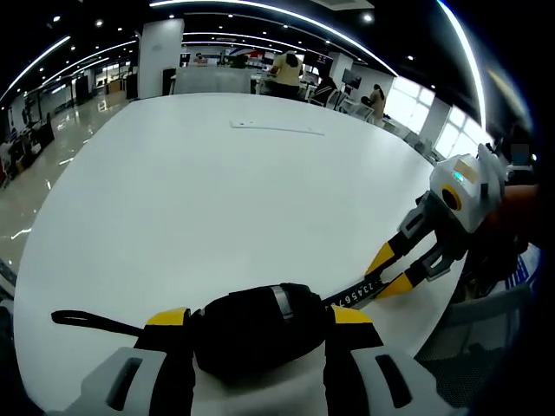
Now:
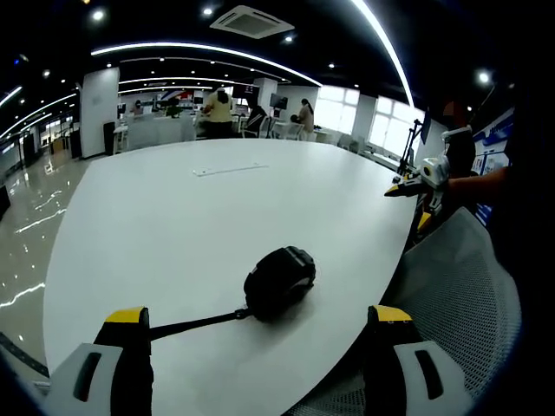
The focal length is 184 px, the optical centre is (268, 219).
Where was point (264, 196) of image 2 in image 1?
[305, 168]
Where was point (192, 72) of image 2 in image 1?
[264, 33]
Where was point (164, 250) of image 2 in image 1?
[144, 211]
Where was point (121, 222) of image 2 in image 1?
[122, 166]
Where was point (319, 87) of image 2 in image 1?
[395, 76]
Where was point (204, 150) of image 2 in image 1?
[257, 104]
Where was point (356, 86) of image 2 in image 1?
[433, 87]
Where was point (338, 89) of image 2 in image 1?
[414, 85]
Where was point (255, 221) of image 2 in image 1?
[277, 198]
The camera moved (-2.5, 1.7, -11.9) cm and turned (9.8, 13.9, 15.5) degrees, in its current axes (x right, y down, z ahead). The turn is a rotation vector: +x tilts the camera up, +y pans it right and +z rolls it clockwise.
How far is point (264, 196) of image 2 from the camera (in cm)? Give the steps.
Match in image 1: (305, 168)
Lens distortion: small
With the camera's turn undone = (305, 168) rotated by (-9.8, -13.9, -15.5) degrees = (250, 199)
Shift in x = 250 - 264 = -14 px
Pixels from centre = 250 - 268 = -18 px
Depth = (focal length × move right - pixels from centre × move ahead) / shift = (184 × (-2.5) - (-18) × (-11.9)) / (-14) = (-460 - 214.2) / (-14) = -674.2 / (-14) = 48.2 cm
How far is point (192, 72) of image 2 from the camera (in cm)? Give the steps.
Match in image 1: (264, 33)
Lens distortion: too large to triangulate
Estimated depth ≈ 475.7 cm
